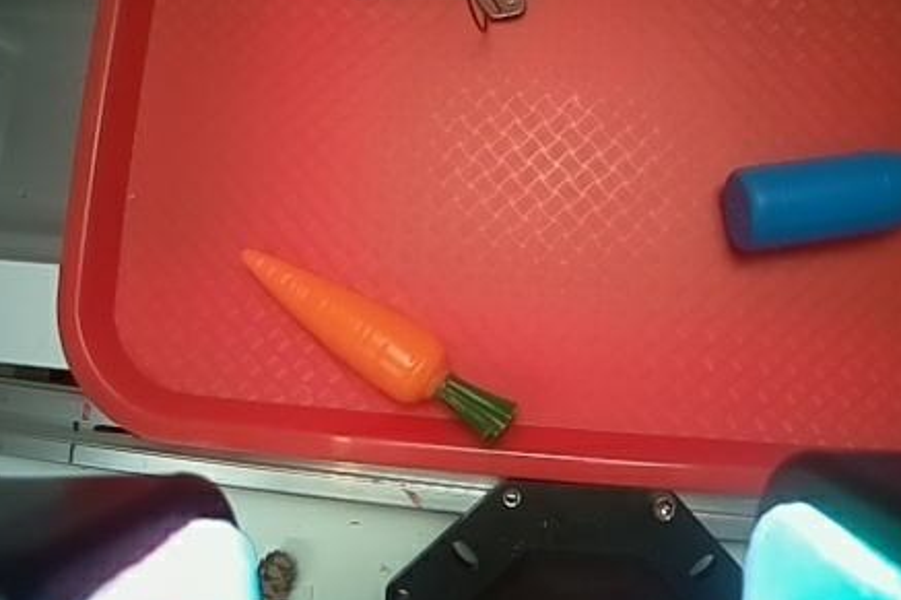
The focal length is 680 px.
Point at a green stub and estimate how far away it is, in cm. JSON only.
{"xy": [479, 409], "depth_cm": 27.2}
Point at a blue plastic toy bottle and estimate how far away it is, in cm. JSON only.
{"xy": [852, 198], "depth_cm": 25.7}
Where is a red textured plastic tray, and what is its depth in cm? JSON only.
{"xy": [532, 386], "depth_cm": 28.6}
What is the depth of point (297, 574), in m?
0.287
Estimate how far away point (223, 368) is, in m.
0.291
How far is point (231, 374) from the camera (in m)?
0.291
